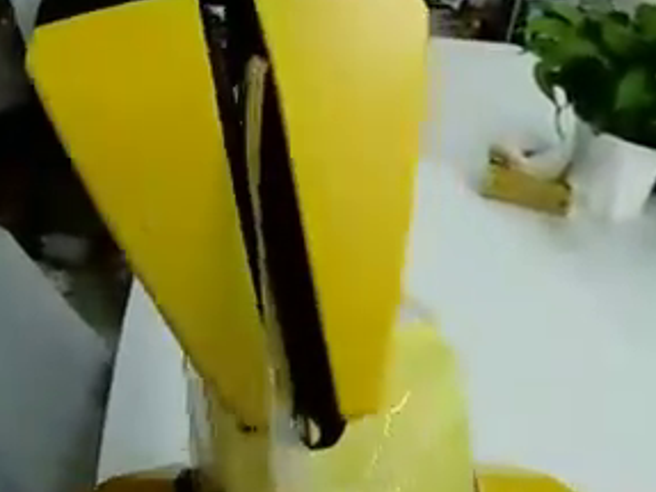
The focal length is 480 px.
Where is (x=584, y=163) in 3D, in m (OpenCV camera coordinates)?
(0.368, -0.121, 0.621)

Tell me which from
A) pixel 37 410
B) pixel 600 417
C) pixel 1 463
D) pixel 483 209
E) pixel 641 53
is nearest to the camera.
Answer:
pixel 1 463

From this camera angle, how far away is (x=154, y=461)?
329 mm

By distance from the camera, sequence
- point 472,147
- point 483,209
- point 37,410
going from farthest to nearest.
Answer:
1. point 472,147
2. point 483,209
3. point 37,410

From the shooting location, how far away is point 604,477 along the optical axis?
31.3cm

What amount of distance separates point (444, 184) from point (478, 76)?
71.4 centimetres

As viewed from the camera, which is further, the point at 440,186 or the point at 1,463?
the point at 440,186

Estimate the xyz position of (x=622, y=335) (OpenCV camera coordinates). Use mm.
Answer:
(319, 94, 446)

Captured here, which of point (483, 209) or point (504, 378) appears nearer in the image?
point (504, 378)

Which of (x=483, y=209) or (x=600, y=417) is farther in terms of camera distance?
(x=483, y=209)

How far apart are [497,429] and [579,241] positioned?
0.340 meters

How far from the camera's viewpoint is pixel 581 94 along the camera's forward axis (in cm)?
59.1

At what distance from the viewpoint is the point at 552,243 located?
58.2cm

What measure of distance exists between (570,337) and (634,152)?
0.304 m

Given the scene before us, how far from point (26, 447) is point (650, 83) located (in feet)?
2.490

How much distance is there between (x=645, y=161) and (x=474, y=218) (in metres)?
0.271

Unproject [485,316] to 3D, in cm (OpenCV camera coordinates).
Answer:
(16.1, 7.2, 47.2)

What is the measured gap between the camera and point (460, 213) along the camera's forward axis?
630 millimetres

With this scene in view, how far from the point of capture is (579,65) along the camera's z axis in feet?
1.872

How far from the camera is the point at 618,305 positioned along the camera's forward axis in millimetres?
485

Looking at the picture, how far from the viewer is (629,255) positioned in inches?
22.31

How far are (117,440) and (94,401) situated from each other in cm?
5.2

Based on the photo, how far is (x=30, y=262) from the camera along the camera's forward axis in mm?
347
